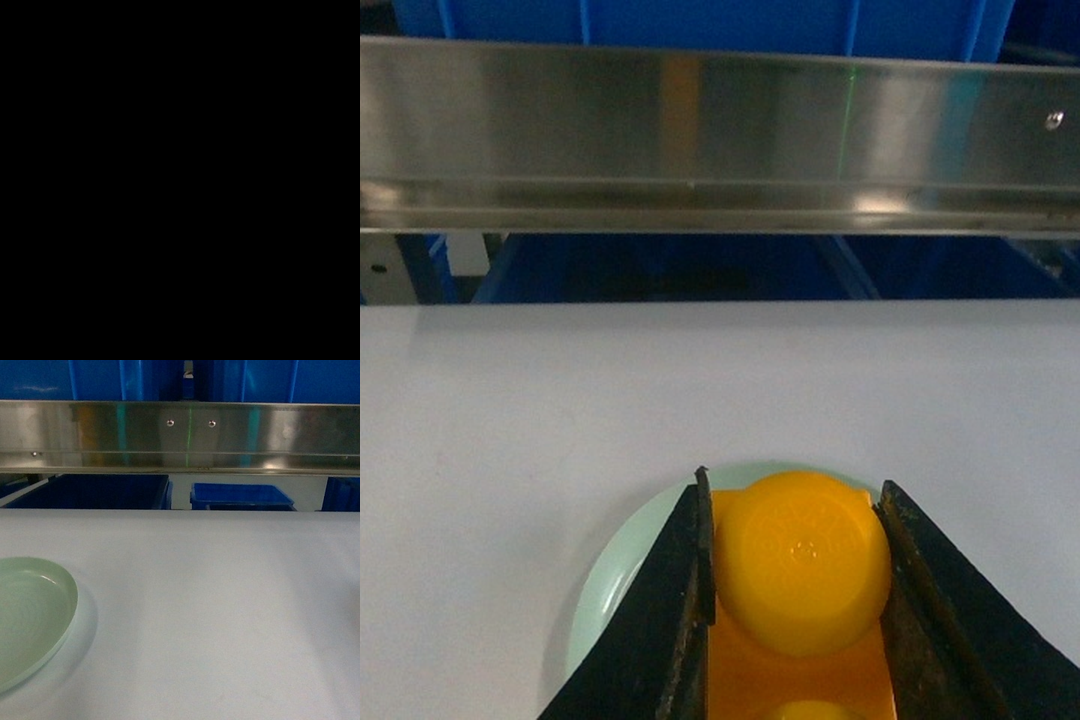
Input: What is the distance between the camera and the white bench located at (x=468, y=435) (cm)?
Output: 34.9 cm
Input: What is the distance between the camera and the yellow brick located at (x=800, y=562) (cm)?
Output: 8.3 cm
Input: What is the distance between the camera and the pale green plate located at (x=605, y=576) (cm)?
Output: 27.9 cm
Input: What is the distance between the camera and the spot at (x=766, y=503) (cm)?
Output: 8.9 cm
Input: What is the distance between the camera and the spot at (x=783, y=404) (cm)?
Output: 37.9 cm
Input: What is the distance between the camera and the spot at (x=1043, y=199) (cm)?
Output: 39.0 cm
